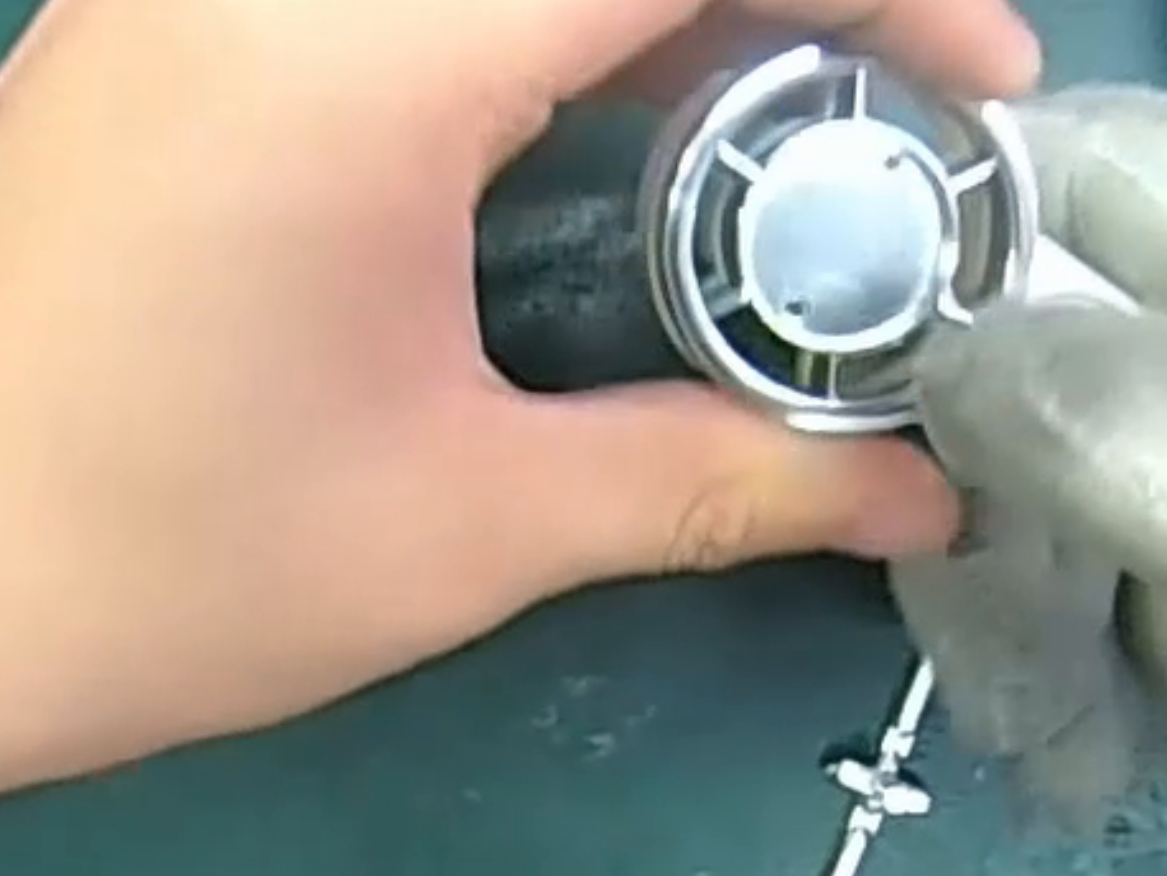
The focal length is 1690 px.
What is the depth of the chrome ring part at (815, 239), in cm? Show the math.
Edges: (642, 239), (1039, 239)
Physical size ≈ 4.1 cm
Apparent size = 1039 − 642 = 397 px
Distance = focal length × physical size ÷ apparent size = 1690 × 4.1 ÷ 397 = 17.5 cm
